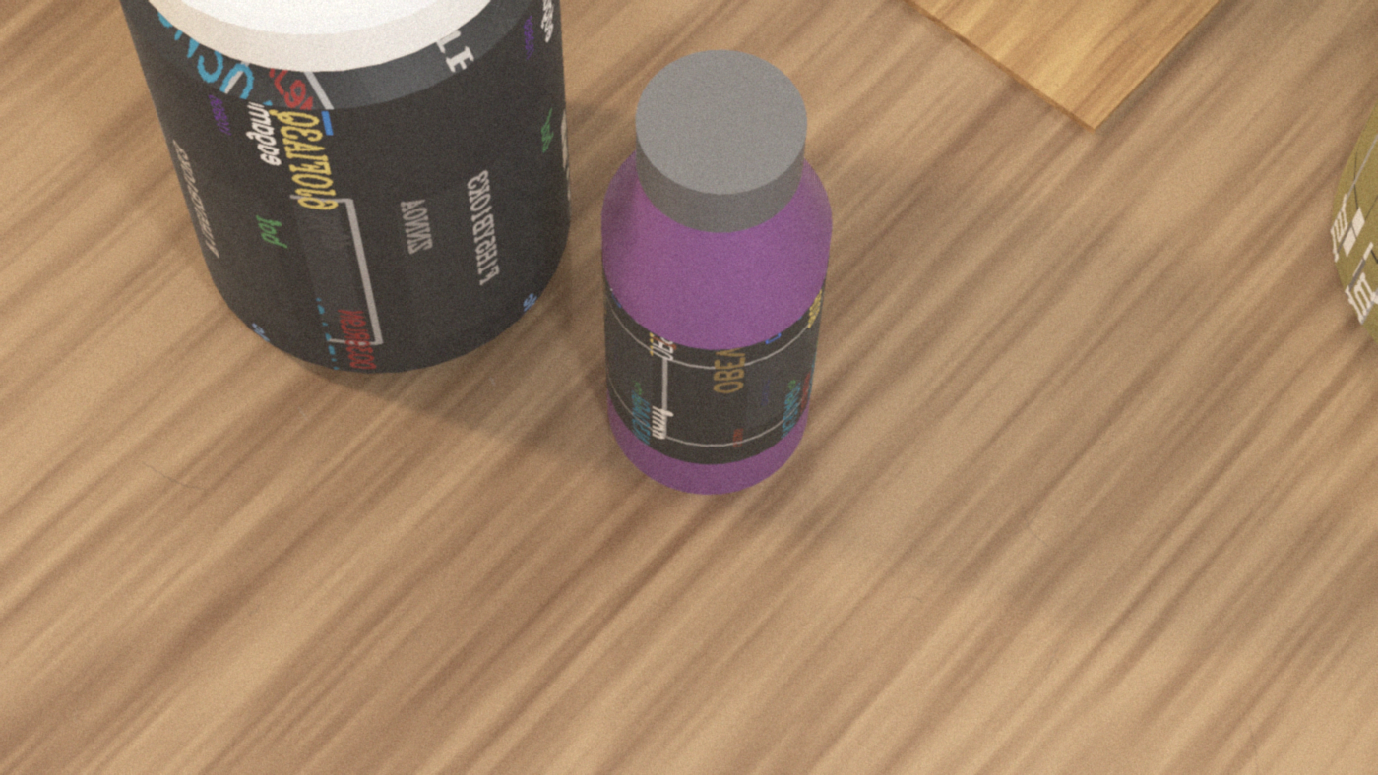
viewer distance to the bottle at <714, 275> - 17.1 in
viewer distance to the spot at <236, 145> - 17.4 in
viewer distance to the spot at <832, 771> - 19.0 in
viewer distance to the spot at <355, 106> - 16.7 in
